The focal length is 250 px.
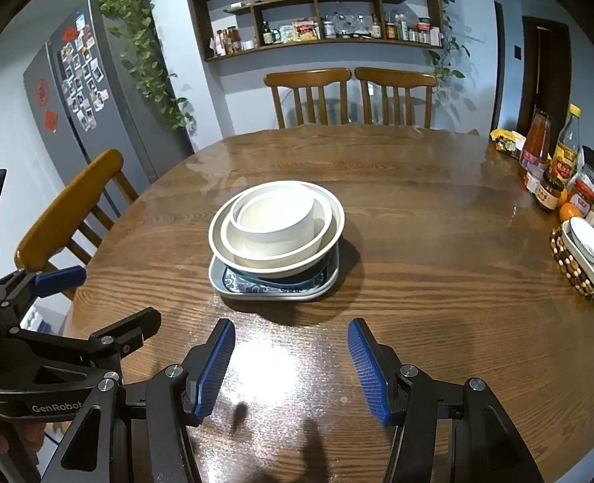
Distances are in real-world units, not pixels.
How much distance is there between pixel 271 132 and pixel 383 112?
2.589ft

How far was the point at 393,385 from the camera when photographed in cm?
7.0

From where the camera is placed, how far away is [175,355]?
8.62 inches

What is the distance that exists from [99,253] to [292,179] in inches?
16.19

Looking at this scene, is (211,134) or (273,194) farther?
(211,134)

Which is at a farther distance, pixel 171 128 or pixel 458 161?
pixel 171 128

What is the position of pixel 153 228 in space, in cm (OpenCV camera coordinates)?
(-26.4, -2.8, 39.9)

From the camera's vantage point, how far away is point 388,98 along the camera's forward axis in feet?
3.570

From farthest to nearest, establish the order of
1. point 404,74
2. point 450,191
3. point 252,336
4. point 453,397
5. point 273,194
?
point 404,74, point 450,191, point 273,194, point 252,336, point 453,397

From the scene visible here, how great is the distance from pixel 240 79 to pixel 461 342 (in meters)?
1.573

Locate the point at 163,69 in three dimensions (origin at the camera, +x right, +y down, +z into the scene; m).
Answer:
(-0.748, -1.002, 0.994)

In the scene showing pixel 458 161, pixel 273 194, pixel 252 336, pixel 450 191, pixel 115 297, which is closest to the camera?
pixel 252 336

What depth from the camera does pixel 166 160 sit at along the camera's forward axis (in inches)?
48.39

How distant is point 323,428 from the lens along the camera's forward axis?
0.158m

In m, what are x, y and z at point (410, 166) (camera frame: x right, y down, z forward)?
(0.224, -0.152, 0.438)

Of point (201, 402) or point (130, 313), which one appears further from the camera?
point (130, 313)

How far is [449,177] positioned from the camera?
0.399m

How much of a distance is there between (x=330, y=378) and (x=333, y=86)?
1387mm

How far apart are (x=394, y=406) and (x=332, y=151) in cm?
51.8

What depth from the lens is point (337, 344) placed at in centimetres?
21.4

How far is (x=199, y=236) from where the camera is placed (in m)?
0.357

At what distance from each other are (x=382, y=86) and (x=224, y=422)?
54.67 inches

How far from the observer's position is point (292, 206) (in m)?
0.245
